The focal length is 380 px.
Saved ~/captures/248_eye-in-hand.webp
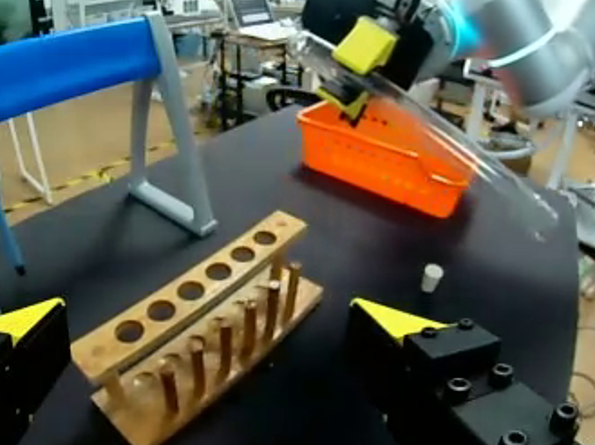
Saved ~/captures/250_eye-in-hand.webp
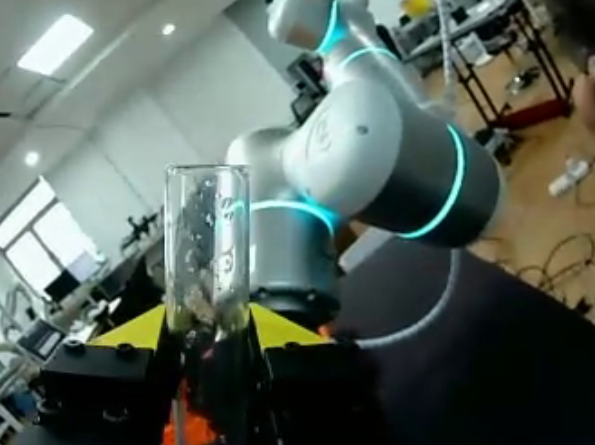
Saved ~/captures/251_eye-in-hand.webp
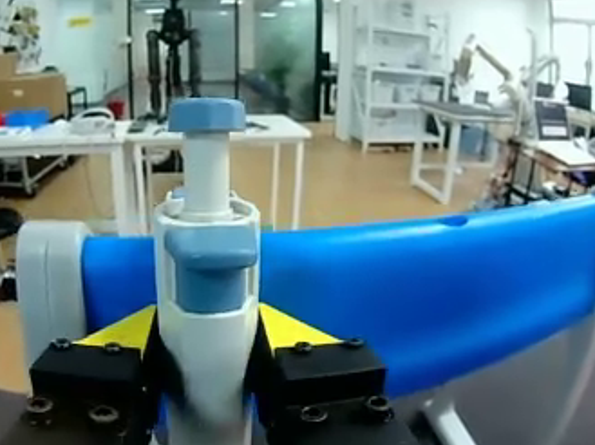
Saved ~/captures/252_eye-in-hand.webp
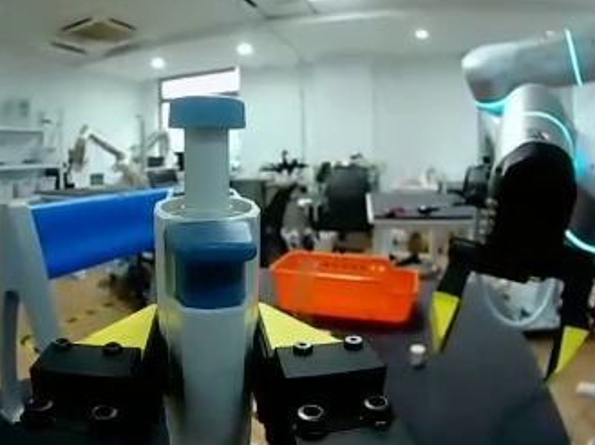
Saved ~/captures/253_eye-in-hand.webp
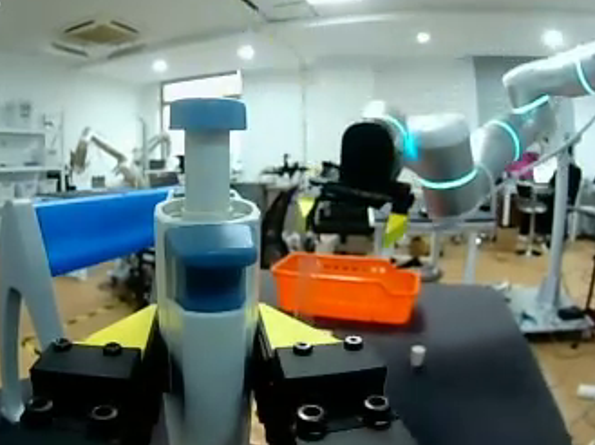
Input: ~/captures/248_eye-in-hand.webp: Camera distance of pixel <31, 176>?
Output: 2.00 m
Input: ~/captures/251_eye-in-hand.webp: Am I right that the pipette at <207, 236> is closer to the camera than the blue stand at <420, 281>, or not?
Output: yes
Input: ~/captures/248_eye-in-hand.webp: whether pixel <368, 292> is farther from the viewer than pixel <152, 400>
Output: yes
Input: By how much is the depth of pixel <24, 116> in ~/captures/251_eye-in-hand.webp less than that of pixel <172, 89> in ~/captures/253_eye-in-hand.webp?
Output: 4.49 m
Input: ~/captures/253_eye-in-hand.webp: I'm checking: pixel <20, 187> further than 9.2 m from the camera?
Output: no
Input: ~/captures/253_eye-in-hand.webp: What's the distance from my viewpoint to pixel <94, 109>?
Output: 5.07 m
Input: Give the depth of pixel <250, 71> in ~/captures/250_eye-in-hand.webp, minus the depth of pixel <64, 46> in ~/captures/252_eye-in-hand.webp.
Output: 1.11 m
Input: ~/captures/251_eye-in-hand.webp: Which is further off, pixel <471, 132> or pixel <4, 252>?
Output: pixel <471, 132>
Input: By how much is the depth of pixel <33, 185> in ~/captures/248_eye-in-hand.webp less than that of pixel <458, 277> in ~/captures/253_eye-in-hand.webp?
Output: 1.44 m
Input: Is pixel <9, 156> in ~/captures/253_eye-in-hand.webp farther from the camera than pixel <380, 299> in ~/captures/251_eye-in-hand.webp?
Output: yes
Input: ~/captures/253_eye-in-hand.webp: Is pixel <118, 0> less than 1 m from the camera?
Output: no
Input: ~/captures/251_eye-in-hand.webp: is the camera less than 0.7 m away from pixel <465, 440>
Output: yes
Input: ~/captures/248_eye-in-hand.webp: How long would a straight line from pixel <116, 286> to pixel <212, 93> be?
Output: 2.89 m
